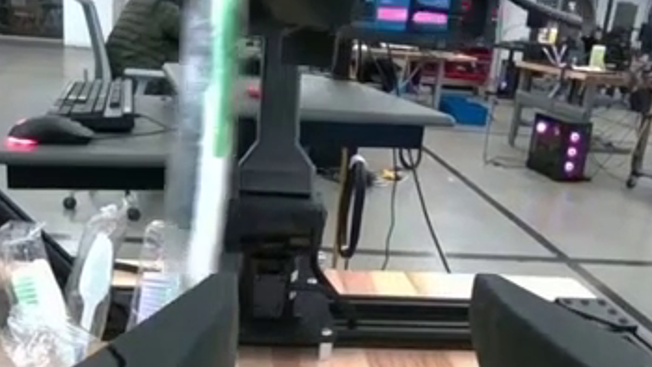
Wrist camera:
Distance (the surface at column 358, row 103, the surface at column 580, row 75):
425.2 cm.
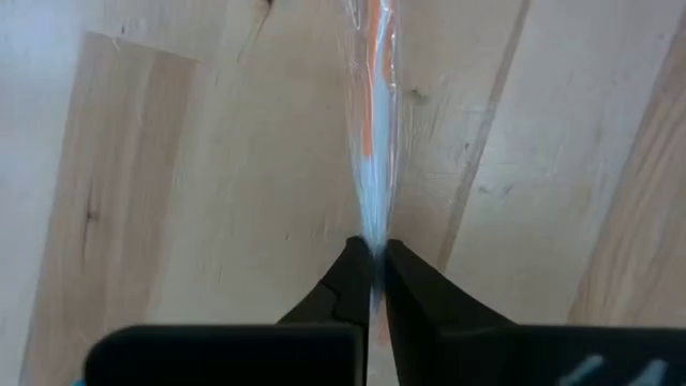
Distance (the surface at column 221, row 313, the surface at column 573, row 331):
10.8 cm.
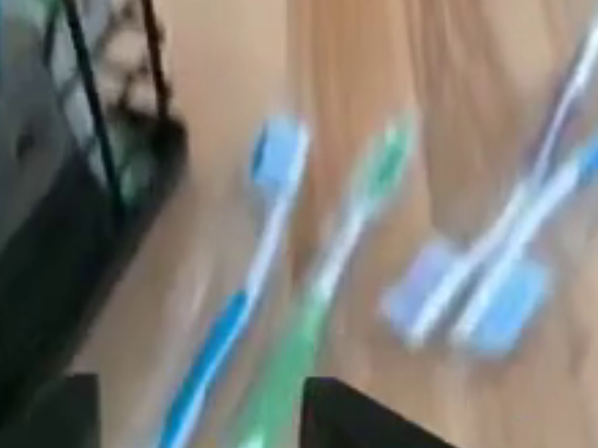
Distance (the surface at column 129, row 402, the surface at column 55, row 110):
8.6 cm.
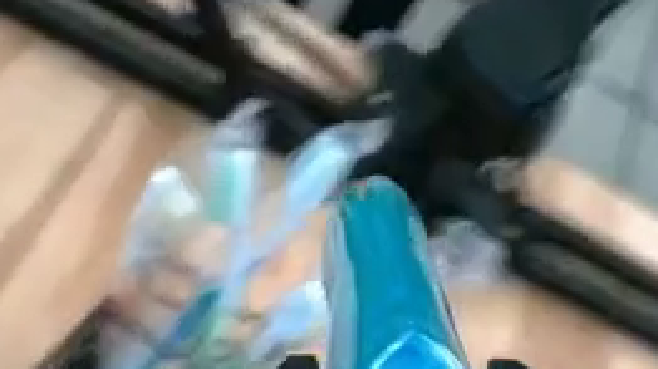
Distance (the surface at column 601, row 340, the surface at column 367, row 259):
52.7 cm.
